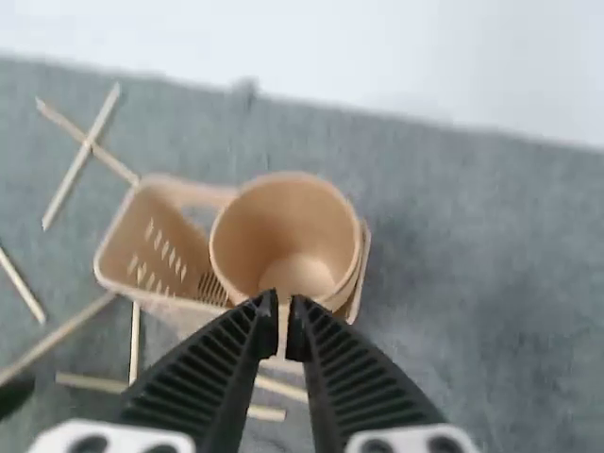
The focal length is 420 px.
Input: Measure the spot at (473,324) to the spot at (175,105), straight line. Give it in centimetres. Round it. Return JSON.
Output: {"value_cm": 41}
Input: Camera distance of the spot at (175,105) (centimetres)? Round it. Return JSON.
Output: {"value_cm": 51}
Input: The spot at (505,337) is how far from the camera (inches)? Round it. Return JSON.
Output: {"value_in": 15}
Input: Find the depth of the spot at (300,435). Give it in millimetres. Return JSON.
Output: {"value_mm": 340}
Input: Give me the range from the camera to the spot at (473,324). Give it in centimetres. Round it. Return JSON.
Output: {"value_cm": 38}
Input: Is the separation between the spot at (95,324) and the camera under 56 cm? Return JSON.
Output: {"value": true}
